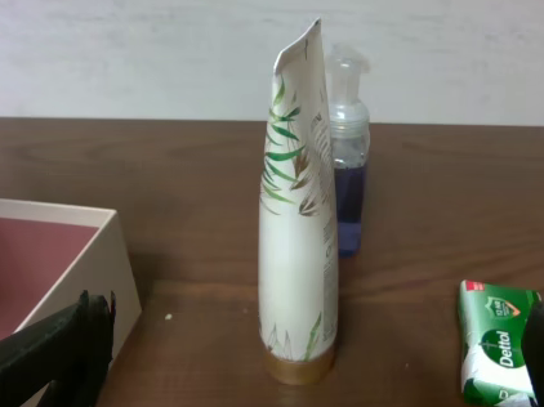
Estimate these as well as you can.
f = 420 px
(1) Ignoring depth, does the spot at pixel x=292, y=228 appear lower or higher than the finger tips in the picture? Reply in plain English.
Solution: In the picture, the spot at pixel x=292, y=228 appears higher than the finger tips.
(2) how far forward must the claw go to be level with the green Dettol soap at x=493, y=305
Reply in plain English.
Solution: Measured along the approach axis, the fingertips are short of the green Dettol soap at x=493, y=305 by 0.157 metres.
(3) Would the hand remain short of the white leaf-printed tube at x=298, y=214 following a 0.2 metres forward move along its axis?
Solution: No.
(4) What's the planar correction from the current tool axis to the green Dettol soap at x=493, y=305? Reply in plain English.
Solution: The in-plane displacement from the gripper axis to the green Dettol soap at x=493, y=305 amounts to 0.123 metres to the right and 0.130 metres down.
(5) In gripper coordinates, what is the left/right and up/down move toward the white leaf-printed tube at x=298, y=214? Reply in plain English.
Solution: To line the gripper up with the white leaf-printed tube at x=298, y=214 in its own frame, it should move 0.009 metres to the left and 0.028 metres down.
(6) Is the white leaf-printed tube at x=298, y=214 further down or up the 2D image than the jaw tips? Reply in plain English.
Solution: In the 2D image, the white leaf-printed tube at x=298, y=214 appears further up.
